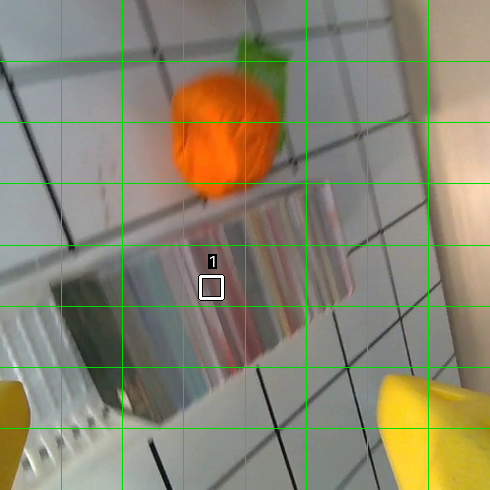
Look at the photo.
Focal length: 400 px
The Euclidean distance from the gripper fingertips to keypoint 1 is 12.7 cm.
